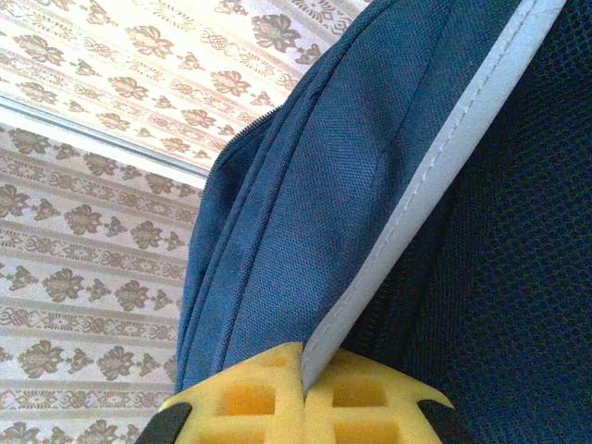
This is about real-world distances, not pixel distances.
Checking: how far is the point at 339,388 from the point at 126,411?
Around 0.854 meters.
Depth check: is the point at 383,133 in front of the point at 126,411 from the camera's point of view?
Yes.
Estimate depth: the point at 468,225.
Around 0.099 meters.
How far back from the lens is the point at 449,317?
Around 0.101 meters.
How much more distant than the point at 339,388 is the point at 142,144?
Around 0.776 meters.
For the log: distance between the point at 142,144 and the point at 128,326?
Around 0.414 meters.
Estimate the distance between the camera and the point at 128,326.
Around 0.784 meters.
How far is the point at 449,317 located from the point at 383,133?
Around 0.054 meters.
